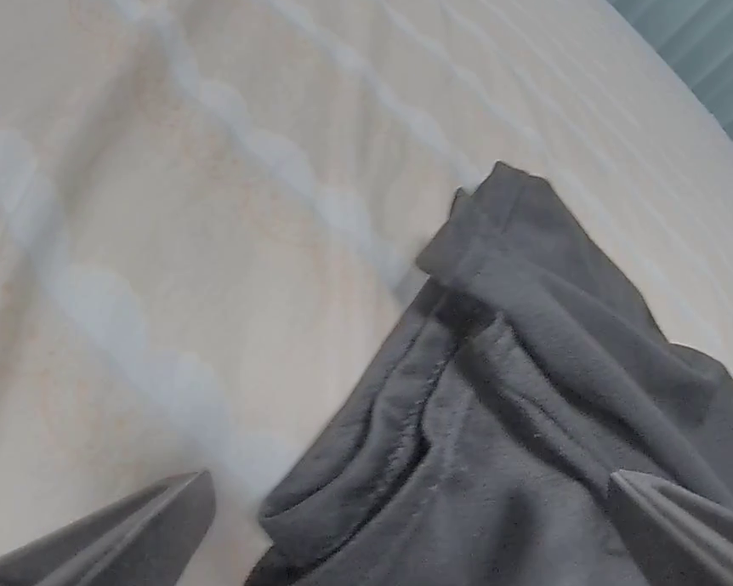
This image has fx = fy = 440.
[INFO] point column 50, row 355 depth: 8.7 cm
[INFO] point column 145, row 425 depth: 9.2 cm
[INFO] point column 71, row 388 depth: 8.7 cm
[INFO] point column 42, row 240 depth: 9.5 cm
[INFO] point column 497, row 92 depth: 25.2 cm
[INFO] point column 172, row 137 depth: 12.7 cm
